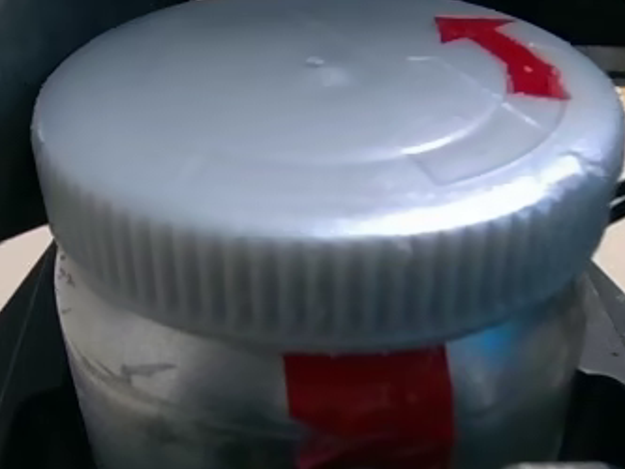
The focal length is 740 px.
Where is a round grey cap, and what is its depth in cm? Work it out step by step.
Location: (321, 167)
Edges: (40, 169), (620, 169)
Apparent size = 620 - 40 = 580 px
Physical size ≈ 5.8 cm
Distance = focal length × physical size / apparent size = 740 × 5.8 / 580 = 7.4 cm
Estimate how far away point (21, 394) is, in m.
0.09
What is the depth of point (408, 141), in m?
0.07
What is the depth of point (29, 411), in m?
0.09
